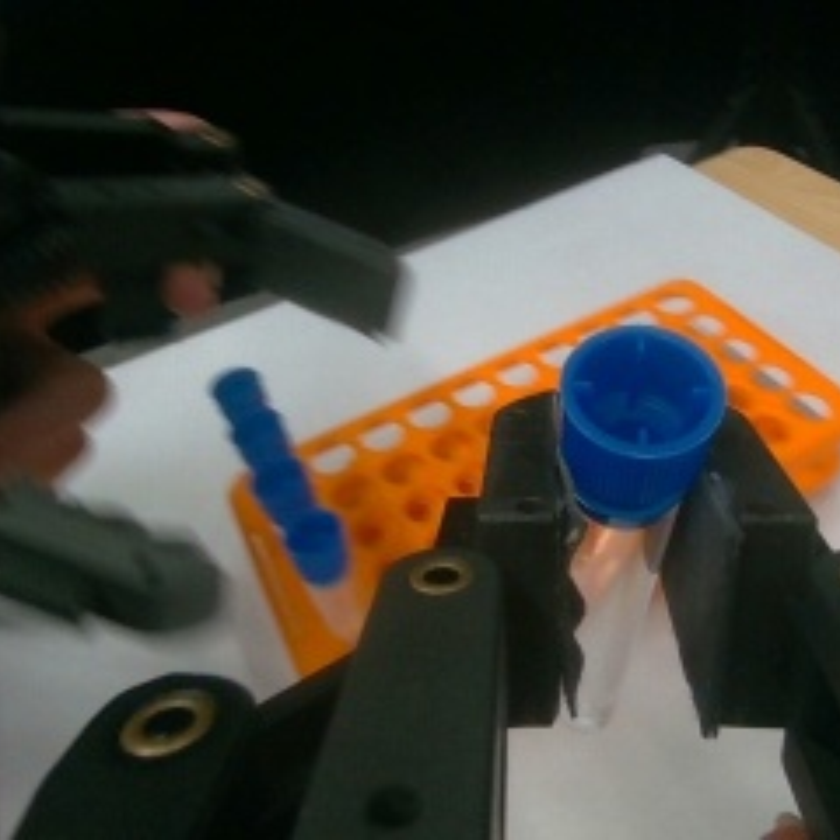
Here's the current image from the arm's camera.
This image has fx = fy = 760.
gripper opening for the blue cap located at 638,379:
1.6 cm
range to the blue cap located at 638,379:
8.5 cm
